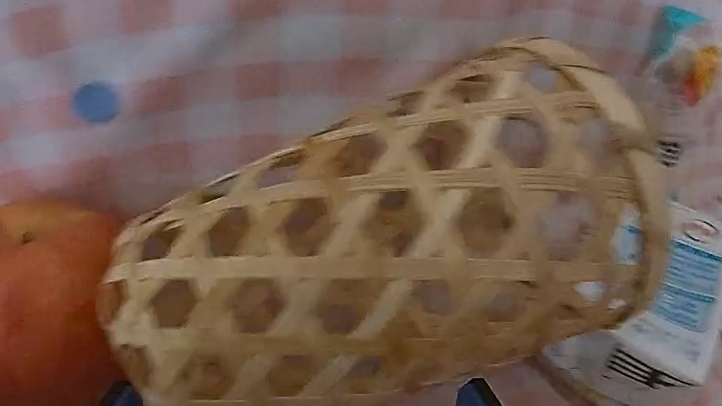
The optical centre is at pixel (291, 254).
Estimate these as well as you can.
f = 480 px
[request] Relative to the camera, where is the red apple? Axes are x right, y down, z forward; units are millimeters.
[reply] (-80, 5, 114)
